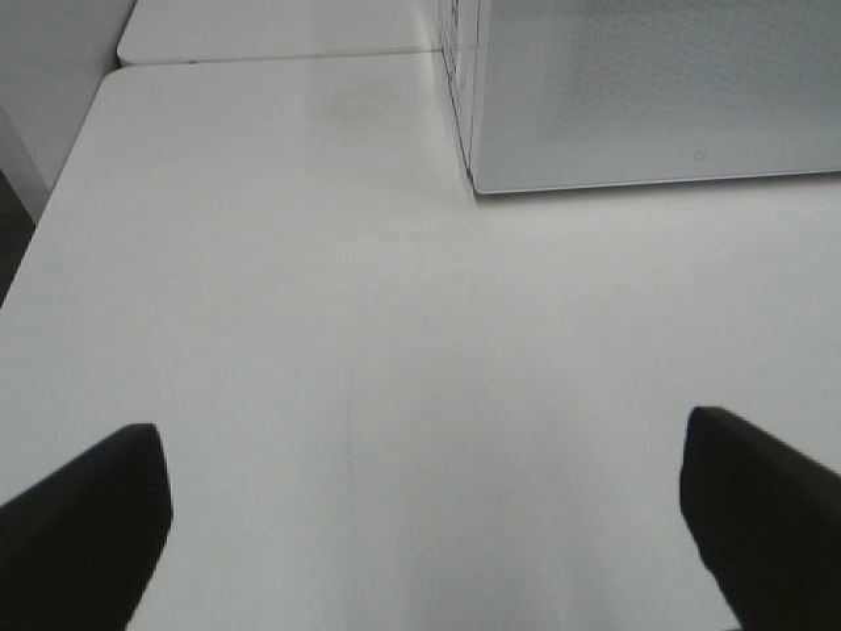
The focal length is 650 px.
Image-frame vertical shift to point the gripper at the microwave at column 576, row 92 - Up
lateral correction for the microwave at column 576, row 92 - Right
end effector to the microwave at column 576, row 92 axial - 38 cm
